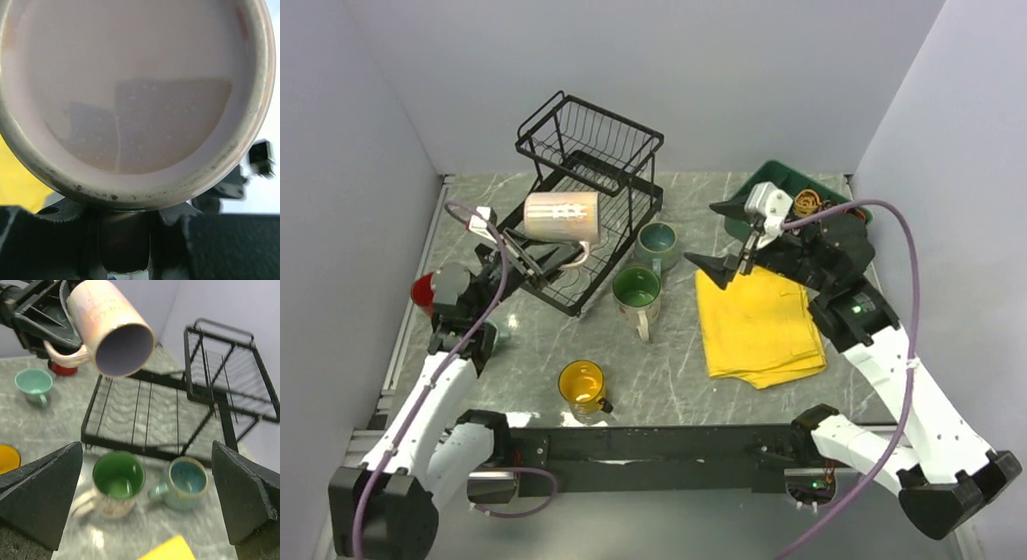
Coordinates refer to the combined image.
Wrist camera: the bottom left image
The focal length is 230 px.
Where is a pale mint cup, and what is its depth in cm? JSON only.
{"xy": [34, 383], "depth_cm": 61.0}
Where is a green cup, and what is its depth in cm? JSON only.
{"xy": [117, 475], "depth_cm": 50.7}
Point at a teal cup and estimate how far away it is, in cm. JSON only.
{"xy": [187, 479], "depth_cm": 56.9}
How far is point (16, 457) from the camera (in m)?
0.434
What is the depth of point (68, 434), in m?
0.585
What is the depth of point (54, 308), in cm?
30.8
